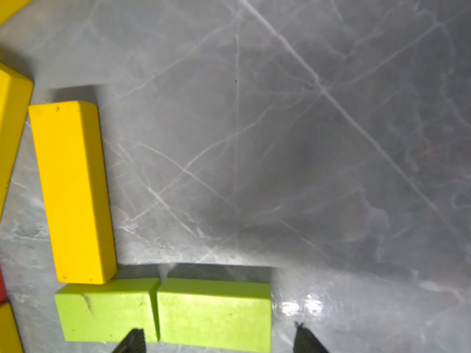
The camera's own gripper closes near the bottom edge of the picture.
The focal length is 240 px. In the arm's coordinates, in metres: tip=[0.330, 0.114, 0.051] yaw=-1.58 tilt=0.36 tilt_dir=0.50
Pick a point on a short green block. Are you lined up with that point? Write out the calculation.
Short green block: pixel (212, 314)
Where the gripper would land: (222, 303)
Gap right in the picture ≈ -0.005 m
Gap up in the picture ≈ -0.006 m
Picture right, in the arm's axes = (cos(yaw), sin(yaw)) = (cos(-1.58), sin(-1.58)) = (-0.009, -1.000)
Picture up, in the arm's axes = (-sin(yaw), cos(yaw)) = (1.000, -0.009)
Move = gap right × picture right + gap up × picture up = -0.005 × (-0.009, -1.000) + (-0.006) × (1.000, -0.009) = (-0.006, 0.005) m
Target = tip + move = (0.330, 0.114) + (-0.006, 0.005) = (0.324, 0.119) m
Distance to move = √((-0.006)² + 0.005²) = 0.008 m
Lined up (within 0.02 m)? 0.008 < 0.02, so yes
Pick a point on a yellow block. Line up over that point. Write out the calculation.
Yellow block: pixel (65, 124)
Where the gripper would land: (222, 303)
Gap right in the picture ≈ -0.079 m
Gap up in the picture ≈ 0.084 m
Picture right, in the arm's axes = (cos(yaw), sin(yaw)) = (cos(-1.58), sin(-1.58)) = (-0.009, -1.000)
Picture up, in the arm's axes = (-sin(yaw), cos(yaw)) = (1.000, -0.009)
Move = gap right × picture right + gap up × picture up = -0.079 × (-0.009, -1.000) + 0.084 × (1.000, -0.009) = (0.085, 0.078) m
Target = tip + move = (0.330, 0.114) + (0.085, 0.078) = (0.415, 0.192) m
Distance to move = √(0.085² + 0.078²) = 0.115 m
Lined up before moving (within 0.02 m)? 0.115 ≥ 0.02, so no
